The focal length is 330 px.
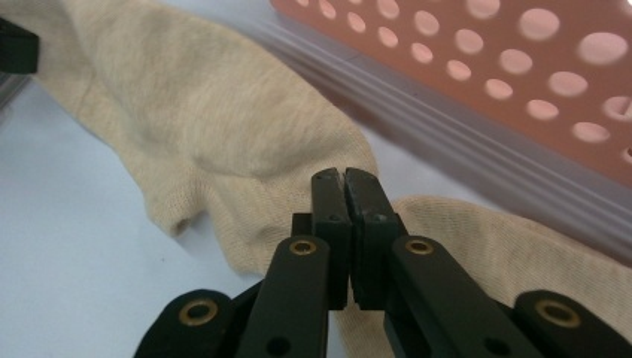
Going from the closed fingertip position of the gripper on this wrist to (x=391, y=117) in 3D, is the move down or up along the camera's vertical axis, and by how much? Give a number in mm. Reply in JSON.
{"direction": "up", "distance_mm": 33}

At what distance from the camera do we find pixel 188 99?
0.131m

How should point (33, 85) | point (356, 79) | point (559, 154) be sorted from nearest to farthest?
point (559, 154)
point (356, 79)
point (33, 85)

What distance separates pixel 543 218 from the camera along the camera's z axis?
117mm

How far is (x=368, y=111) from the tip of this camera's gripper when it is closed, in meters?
0.050

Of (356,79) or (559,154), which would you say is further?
(356,79)

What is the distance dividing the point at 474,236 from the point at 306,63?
0.109 metres

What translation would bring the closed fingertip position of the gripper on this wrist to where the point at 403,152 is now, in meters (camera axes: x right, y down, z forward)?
(0.028, -0.017, 0.022)

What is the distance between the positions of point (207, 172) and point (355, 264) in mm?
77

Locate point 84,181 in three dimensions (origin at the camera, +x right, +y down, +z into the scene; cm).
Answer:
(-11.6, 0.1, 16.2)

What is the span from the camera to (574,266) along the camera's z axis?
85 millimetres

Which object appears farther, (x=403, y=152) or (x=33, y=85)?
(x=33, y=85)

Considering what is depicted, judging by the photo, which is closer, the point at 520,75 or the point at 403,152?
the point at 520,75

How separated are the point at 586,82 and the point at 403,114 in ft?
0.208

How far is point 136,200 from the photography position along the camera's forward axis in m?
0.152

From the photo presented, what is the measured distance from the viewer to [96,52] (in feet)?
0.473

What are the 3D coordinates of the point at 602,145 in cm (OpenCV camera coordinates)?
(9.2, -1.1, 10.3)

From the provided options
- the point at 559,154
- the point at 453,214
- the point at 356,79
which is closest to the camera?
the point at 453,214

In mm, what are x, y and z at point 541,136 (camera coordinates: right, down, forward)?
(83, -16, 118)

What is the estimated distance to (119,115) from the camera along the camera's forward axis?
159 mm

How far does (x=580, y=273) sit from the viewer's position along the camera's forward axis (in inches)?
3.34

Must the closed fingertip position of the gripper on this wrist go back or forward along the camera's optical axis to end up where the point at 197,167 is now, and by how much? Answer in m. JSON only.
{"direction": "forward", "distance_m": 0.019}

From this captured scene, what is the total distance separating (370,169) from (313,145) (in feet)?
0.065

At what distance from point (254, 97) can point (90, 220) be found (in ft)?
0.346

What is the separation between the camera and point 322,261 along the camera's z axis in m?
0.064

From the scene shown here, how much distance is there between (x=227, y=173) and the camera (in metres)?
0.121

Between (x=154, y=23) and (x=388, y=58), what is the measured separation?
10.0 centimetres
